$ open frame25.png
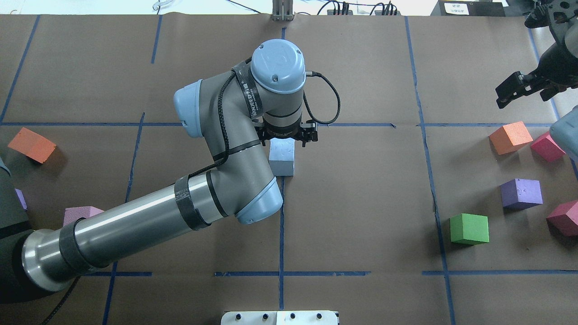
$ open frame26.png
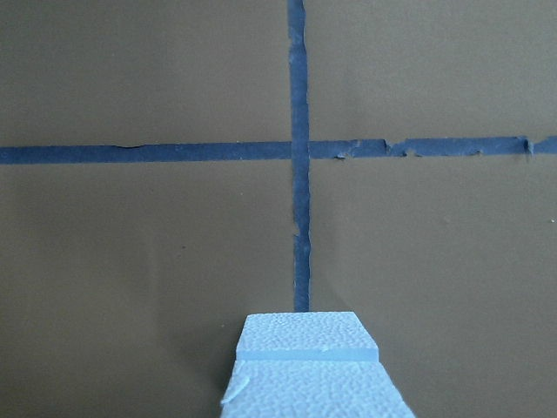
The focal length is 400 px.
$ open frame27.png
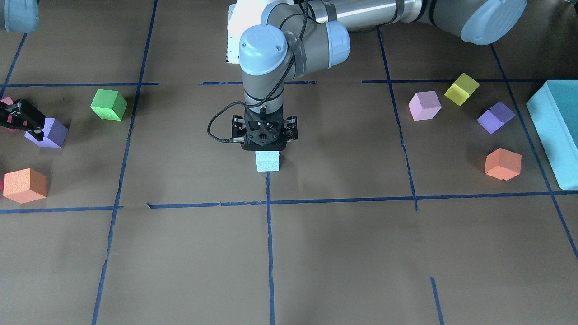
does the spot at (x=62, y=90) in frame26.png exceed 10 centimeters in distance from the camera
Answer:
yes
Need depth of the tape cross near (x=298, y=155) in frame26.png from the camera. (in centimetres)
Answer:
about 22.6 centimeters
